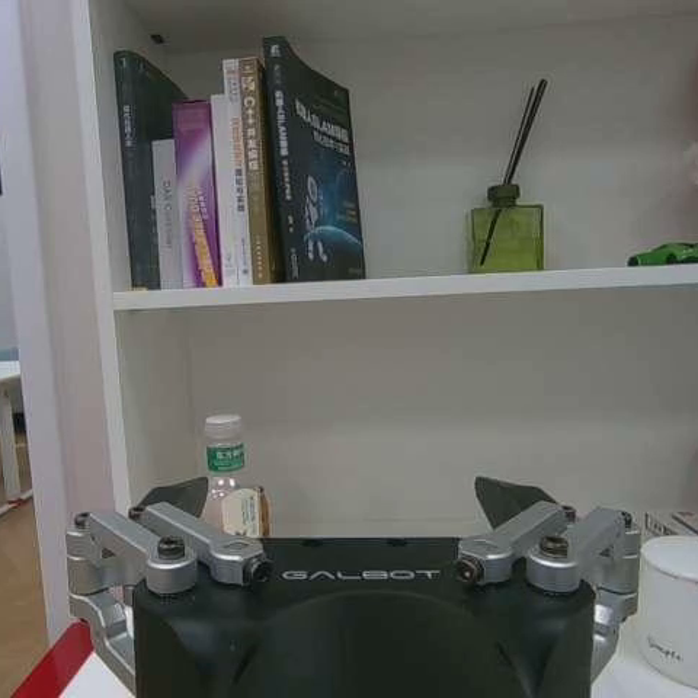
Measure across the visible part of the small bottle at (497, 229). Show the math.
Real span ≈ 9.1 cm
Edges: (471, 229), (543, 229)
Span in the image = 543 - 471 = 72 px
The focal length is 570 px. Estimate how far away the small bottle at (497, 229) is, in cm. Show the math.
Depth = focal length * real span / span in the image = 570 * 9.1 / 72 = 72.0 cm
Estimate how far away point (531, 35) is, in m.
0.74
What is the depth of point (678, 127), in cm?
74.4
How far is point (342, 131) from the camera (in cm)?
74.2
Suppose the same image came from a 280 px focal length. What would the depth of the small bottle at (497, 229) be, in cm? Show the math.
Depth = focal length * real span / span in the image = 280 * 9.1 / 72 = 35.4 cm
